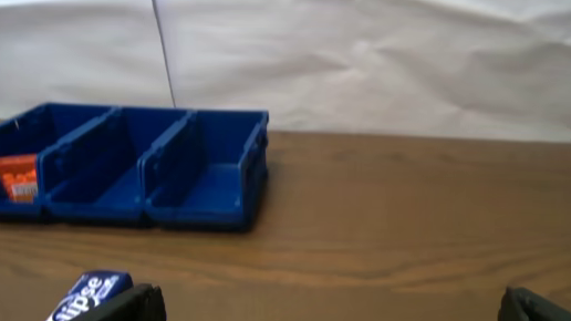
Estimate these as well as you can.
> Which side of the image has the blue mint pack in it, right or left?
left
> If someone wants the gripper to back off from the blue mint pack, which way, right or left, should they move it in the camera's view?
right
